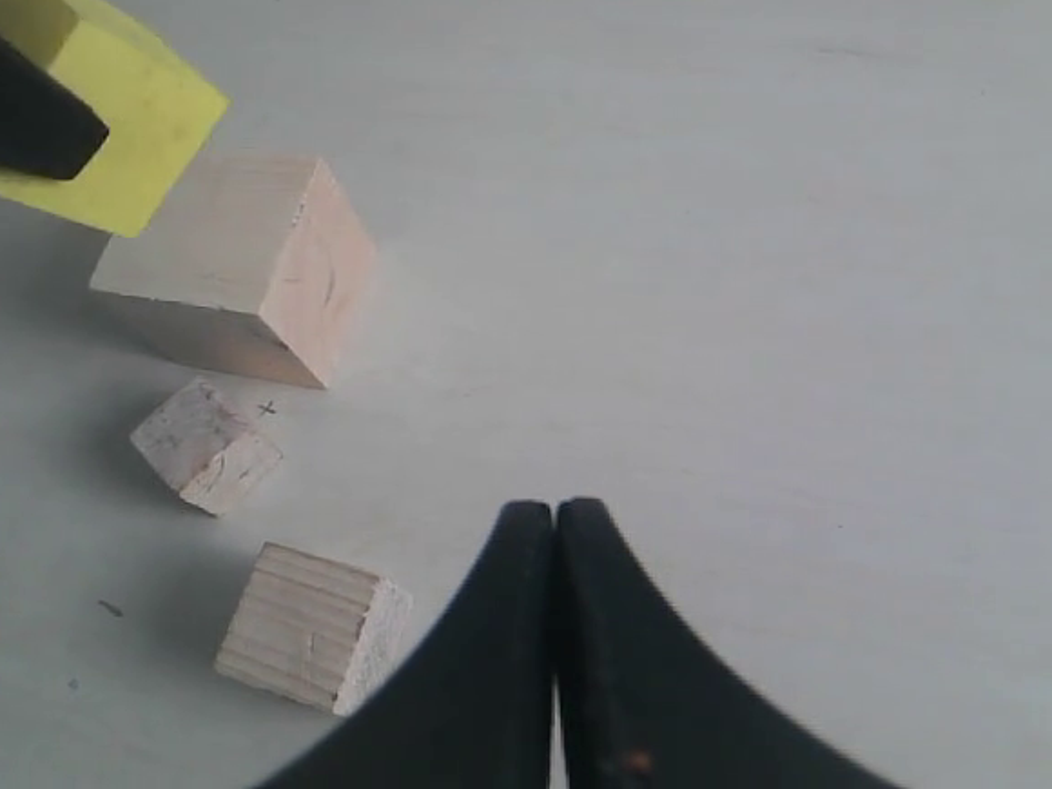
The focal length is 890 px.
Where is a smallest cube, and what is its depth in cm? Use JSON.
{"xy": [205, 448], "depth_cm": 37.8}
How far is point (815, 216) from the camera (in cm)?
43.6
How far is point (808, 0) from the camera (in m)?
0.50
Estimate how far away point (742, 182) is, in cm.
45.0
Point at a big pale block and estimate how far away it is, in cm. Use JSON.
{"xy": [245, 276], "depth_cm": 36.4}
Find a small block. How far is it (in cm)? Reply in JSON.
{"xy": [318, 624], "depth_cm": 33.1}
